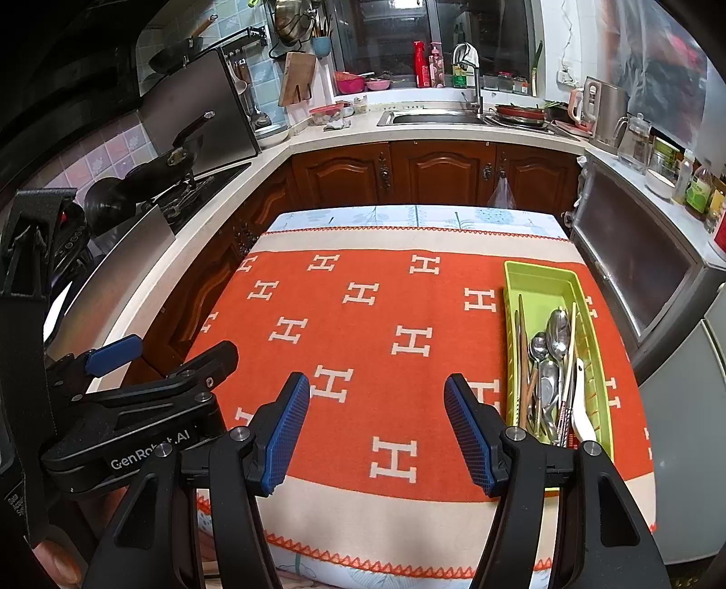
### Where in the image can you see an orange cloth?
(x=363, y=363)

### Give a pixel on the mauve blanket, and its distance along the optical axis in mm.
not found

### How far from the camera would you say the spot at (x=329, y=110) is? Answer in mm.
~978 mm

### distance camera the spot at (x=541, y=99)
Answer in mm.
~934 mm

